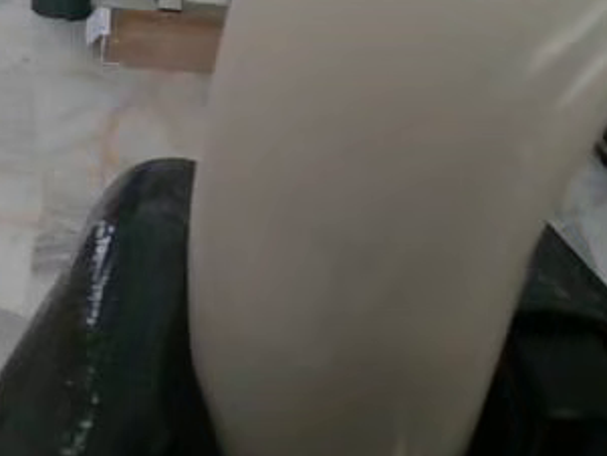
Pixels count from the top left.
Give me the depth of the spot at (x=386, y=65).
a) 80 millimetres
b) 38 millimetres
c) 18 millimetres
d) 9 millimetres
a
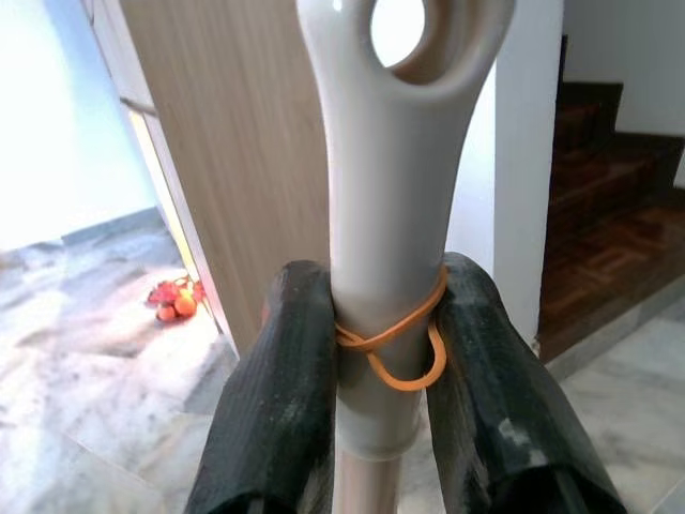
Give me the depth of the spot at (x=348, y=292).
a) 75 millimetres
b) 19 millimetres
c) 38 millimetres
a
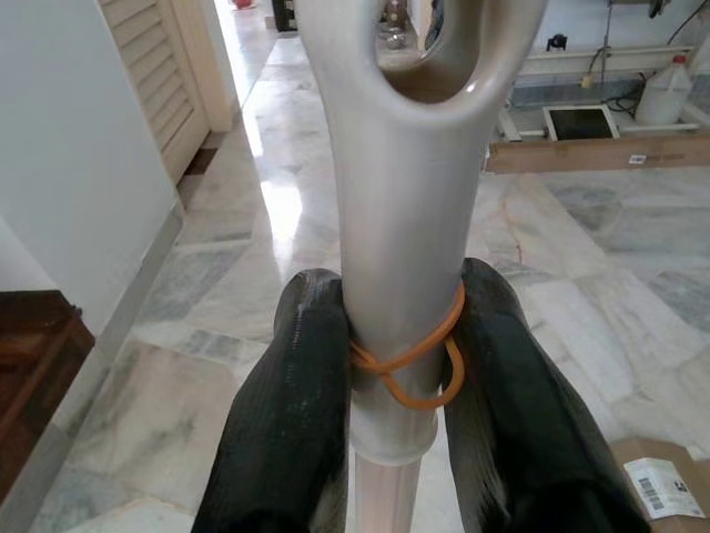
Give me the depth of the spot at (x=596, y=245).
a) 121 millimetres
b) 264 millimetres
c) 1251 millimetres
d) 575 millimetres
c
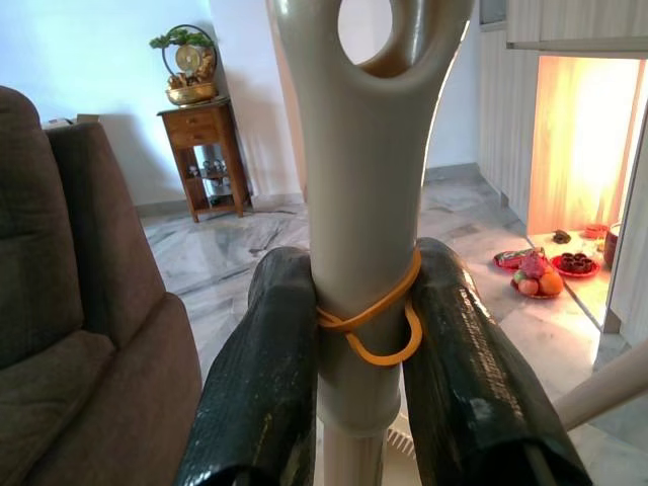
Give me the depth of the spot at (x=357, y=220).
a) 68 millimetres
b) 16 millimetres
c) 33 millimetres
a
